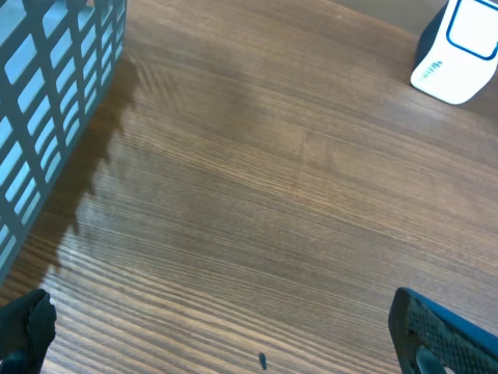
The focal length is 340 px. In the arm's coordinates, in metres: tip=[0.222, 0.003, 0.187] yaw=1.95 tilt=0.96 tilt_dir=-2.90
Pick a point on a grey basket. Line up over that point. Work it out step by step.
Grey basket: pixel (1, 63)
Where the gripper would land: (170, 344)
Error right in the image ≈ -0.096 m
Error up in the image ≈ 0.102 m
Image right, in the arm's axes = (cos(yaw), sin(yaw)) = (cos(1.95), sin(1.95)) = (-0.370, 0.929)
Image up, in the arm's axes = (-sin(yaw), cos(yaw)) = (-0.929, -0.370)
Move = error right × image right + error up × image up = -0.096 × (-0.370, 0.929) + 0.102 × (-0.929, -0.370) = (-0.059, -0.127) m
Target = tip + move = (0.222, 0.003) + (-0.059, -0.127) = (0.163, -0.124) m
Distance to move = √((-0.059)² + (-0.127)²) = 0.140 m
Lined up already (within 0.02 m)? 0.140 ≥ 0.02, so no
